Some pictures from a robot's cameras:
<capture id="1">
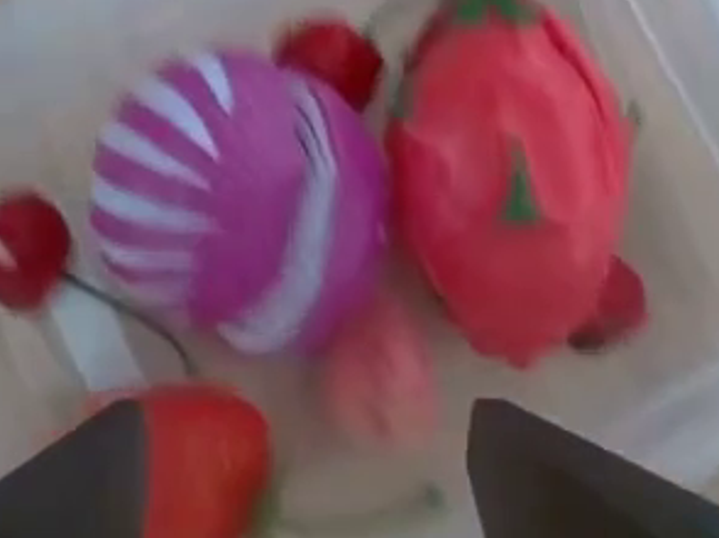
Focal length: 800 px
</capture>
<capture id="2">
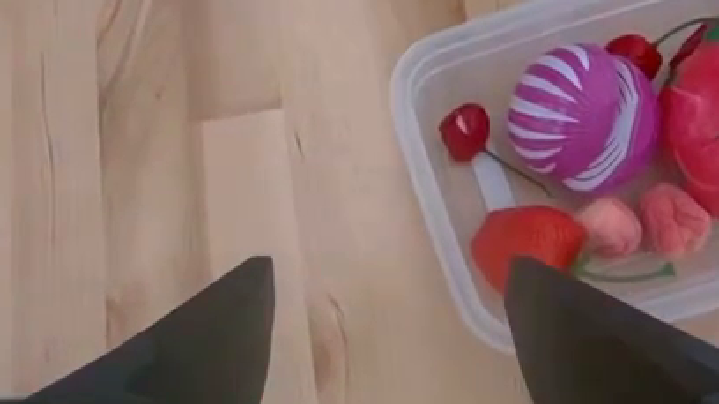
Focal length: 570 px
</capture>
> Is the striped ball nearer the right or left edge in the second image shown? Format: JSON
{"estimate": "right"}
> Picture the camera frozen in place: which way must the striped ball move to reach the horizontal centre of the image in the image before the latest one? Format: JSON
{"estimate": "right"}
